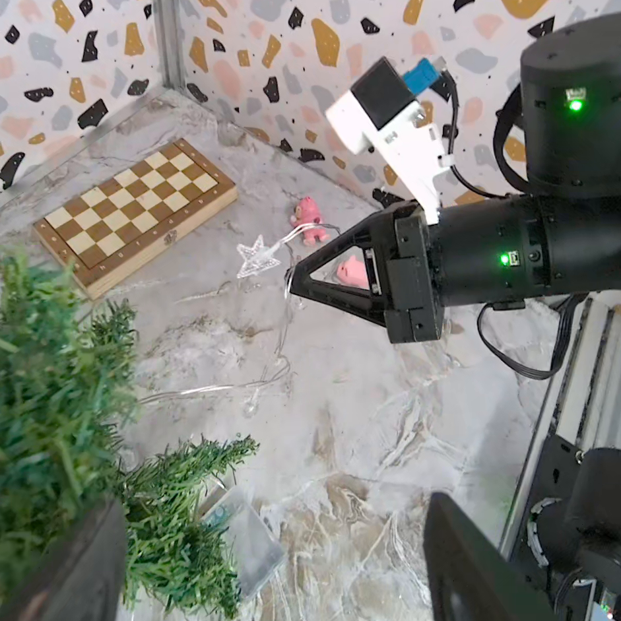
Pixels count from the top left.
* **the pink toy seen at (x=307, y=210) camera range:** 61.1 cm
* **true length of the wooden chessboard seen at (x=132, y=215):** 23.8 cm
